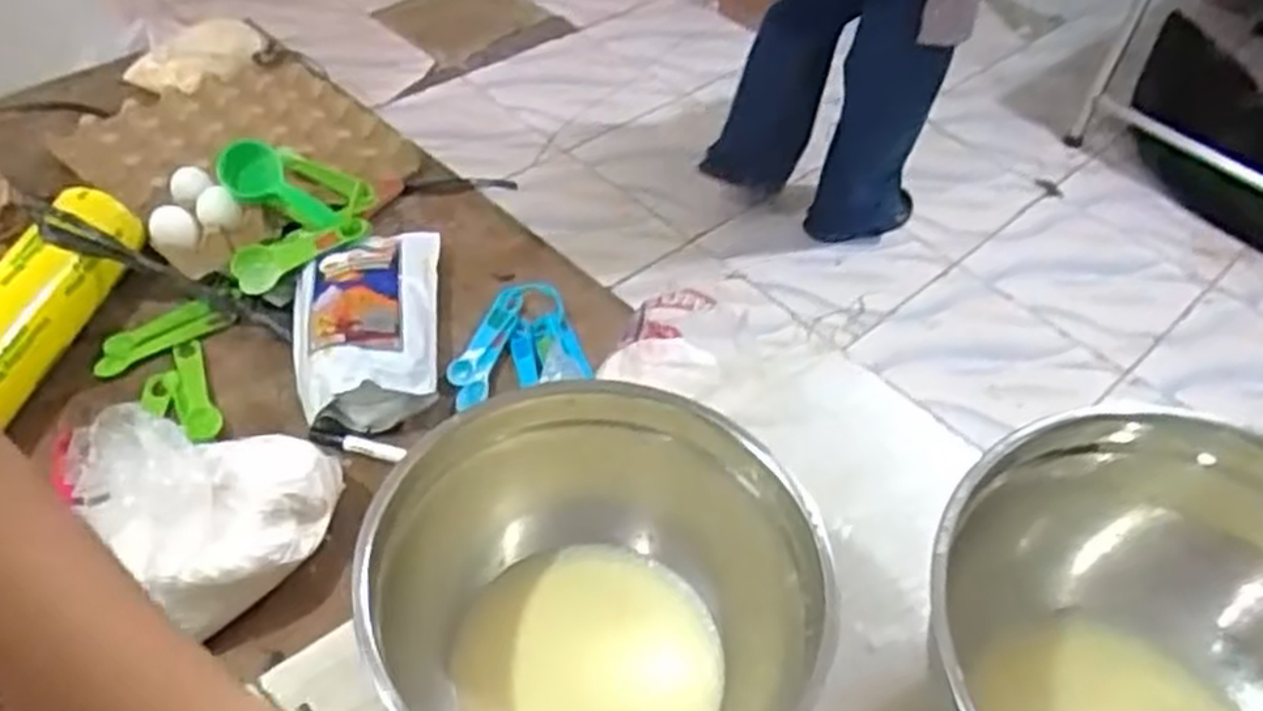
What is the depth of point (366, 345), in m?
0.893
